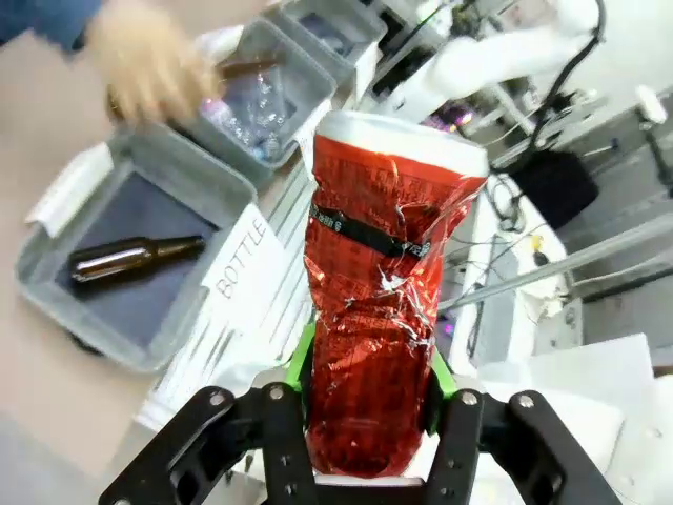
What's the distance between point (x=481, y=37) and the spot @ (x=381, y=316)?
Close to 2.57 m.
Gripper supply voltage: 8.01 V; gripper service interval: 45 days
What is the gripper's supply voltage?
The gripper's supply voltage is 8.01 V.
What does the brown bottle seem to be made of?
It seems to be made of brown glass.
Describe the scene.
A black gripper holds a shiny, crinkled red item in a cluttered workspace. On the left, a person's hand reaches over a row of grey bins, and the nearest bin holds a brown bottle. White equipment and cables fill the background on the right.
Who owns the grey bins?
I can't tell from the photo who owns the grey bins.
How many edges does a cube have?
A cube has 12 edges.
